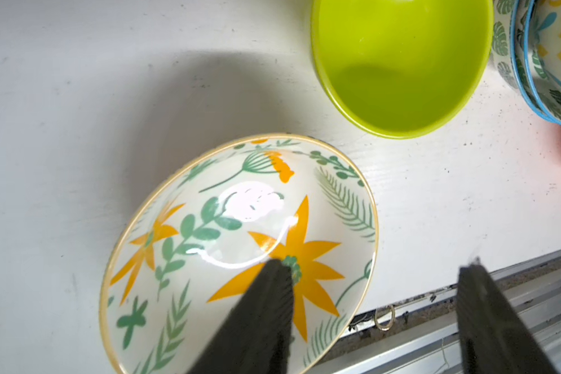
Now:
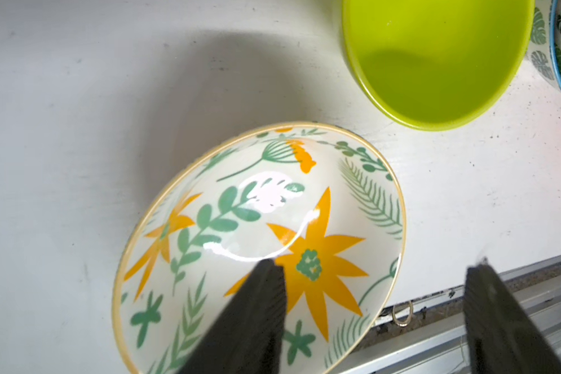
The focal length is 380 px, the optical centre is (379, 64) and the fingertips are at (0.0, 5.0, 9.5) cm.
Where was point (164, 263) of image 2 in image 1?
[149, 270]
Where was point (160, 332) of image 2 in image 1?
[145, 336]
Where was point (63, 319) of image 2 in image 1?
[52, 328]
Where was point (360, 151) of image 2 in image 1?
[332, 159]
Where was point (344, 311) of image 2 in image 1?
[321, 312]
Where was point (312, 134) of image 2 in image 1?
[287, 145]
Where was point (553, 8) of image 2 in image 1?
[512, 22]
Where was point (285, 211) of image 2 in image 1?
[265, 219]
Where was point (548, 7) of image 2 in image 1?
[508, 21]
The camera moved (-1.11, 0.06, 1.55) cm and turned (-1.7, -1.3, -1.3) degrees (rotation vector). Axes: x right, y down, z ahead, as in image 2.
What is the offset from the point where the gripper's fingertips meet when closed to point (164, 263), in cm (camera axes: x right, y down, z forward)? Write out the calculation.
Same point in image 1: (149, 270)
Lens distortion: small, but non-square pixels can throw off triangulation
Estimated depth ≈ 16.2 cm
Right of the camera ≈ -9.2 cm
Down from the camera ≈ 8.0 cm
From the fingertips = (right, down, depth) - fingertips = (-9.2, 8.0, 16.2) - (0.0, 5.0, 9.5) = (-9.2, 3.0, 6.7) cm
Would closing now pinch that exact spot? no
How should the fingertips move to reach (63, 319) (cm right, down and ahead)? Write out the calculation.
Same point in image 1: (52, 328)
Lens distortion: small
Without the rotation = (52, 328) rotated by (1.7, 1.3, 1.3) degrees = (67, 300)
Parallax in y = 300 - 319 = -19 px
Pixels from centre = 300 - 64 = 236 px
Depth = (focal length × move down - pixels from centre × move ahead) / parallax = (380 × 0.06 - 236 × 1.55) / (-19) = (22.8 - 365.8) / (-19) = -343 / (-19) = 18.1 cm
Right of the camera ≈ -15.1 cm
Down from the camera ≈ 11.4 cm
From the fingertips = (right, down, depth) - fingertips = (-15.1, 11.4, 18.1) - (0.0, 5.0, 9.5) = (-15.1, 6.4, 8.6) cm
Would closing now pinch that exact spot? no
